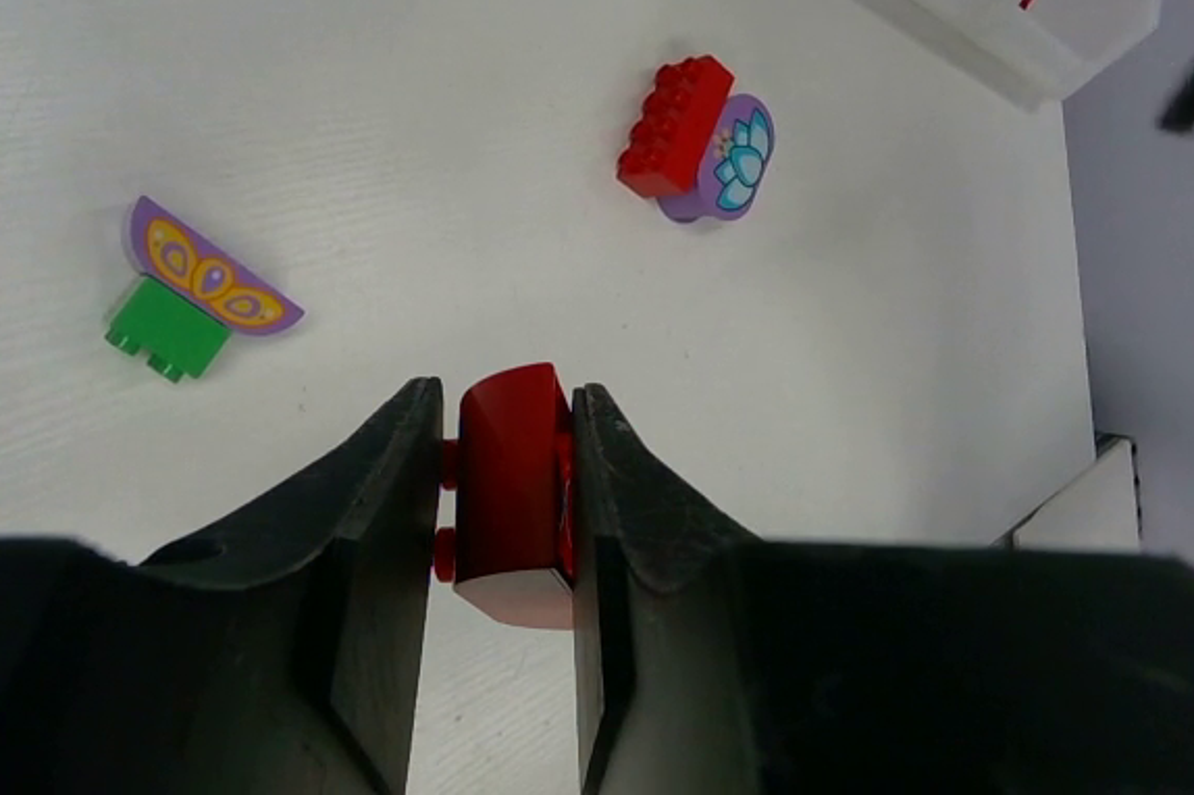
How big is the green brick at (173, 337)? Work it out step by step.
Physical size: about 3.1 cm
Edge pixels: (122, 304), (209, 361)
Size in the image = sqrt((209 - 122)^2 + (361 - 304)^2) = 104 px
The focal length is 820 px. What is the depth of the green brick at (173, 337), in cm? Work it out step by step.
Distance = focal length * physical size / size in the image = 820 * 3.1 / 104 = 24.4 cm
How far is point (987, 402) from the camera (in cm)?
55.9
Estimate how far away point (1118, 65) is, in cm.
60.3
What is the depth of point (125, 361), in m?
0.276
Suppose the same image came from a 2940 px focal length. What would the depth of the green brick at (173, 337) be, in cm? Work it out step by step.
Distance = focal length * physical size / size in the image = 2940 * 3.1 / 104 = 87.6 cm
